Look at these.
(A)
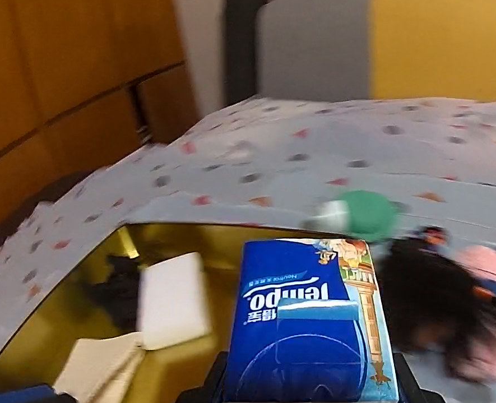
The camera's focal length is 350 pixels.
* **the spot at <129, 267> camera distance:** 316 millimetres
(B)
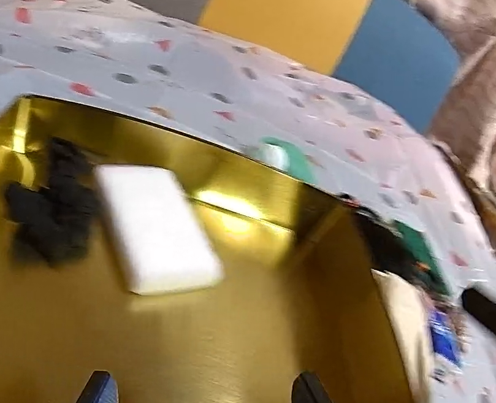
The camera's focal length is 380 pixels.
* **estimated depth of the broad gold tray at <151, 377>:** 174 millimetres
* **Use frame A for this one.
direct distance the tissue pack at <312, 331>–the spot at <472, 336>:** 149 millimetres
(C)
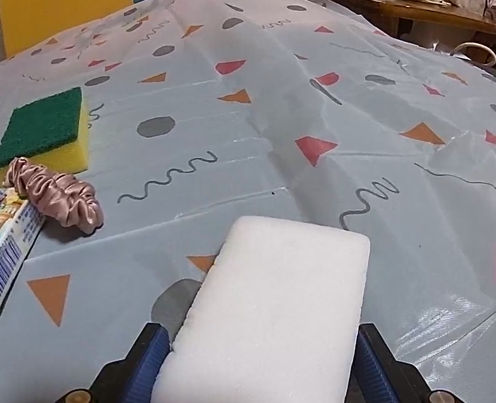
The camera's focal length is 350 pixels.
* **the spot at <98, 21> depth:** 721 millimetres
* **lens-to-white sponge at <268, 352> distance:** 94 millimetres
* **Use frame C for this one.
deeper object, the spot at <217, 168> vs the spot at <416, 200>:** the spot at <217, 168>
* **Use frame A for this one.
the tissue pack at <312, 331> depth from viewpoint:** 99 millimetres
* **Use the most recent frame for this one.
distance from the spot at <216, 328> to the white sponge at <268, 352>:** 18 millimetres
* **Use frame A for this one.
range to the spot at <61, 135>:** 1015 millimetres
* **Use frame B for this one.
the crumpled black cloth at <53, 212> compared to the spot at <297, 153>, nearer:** the crumpled black cloth at <53, 212>
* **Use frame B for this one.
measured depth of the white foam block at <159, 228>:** 223 millimetres
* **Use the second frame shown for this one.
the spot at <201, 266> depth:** 224 millimetres
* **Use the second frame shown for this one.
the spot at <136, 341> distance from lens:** 185 millimetres
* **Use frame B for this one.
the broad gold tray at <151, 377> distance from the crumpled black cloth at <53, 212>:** 108 millimetres
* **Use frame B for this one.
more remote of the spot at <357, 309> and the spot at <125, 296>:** the spot at <357, 309>
